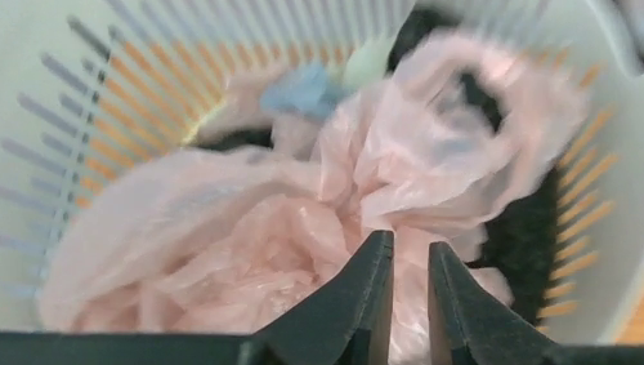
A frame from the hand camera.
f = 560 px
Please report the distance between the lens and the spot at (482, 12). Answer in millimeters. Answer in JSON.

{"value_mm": 361}

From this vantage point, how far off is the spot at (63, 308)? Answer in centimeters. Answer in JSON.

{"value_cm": 25.2}

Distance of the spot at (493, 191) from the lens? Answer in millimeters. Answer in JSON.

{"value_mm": 242}

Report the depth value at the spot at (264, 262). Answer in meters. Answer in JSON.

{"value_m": 0.253}

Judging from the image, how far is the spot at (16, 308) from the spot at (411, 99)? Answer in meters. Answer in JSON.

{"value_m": 0.233}

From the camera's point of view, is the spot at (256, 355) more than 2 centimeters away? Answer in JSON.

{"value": true}

